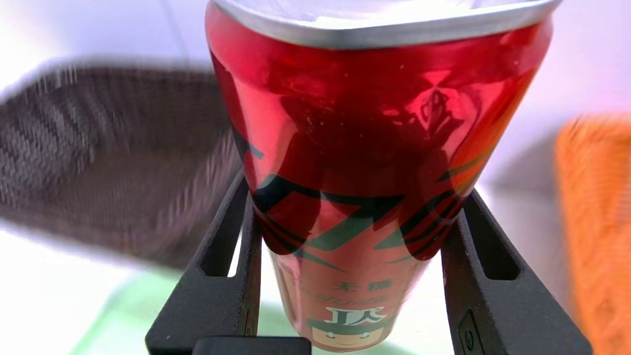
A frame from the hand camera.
Checking: how far is the spot at pixel (80, 115) from my camera right now (centimeters)?
about 41.3 centimeters

how about the spot at pixel (266, 280), is it farther than 54 centimeters from the camera
(yes/no)
no

Does the spot at pixel (305, 352) lie farther from the camera than the spot at pixel (22, 263)? (yes/no)
no

What distance separates the spot at pixel (76, 344) from the camera (centimeters)?
about 27.1 centimeters

Does the spot at pixel (506, 132) appear closer to the camera than the spot at pixel (585, 31) in this picture? (yes/no)
no

How far apart, point to point, are the spot at pixel (585, 31) and the spot at pixel (266, 280) (centimeters)?
about 28.1 centimeters

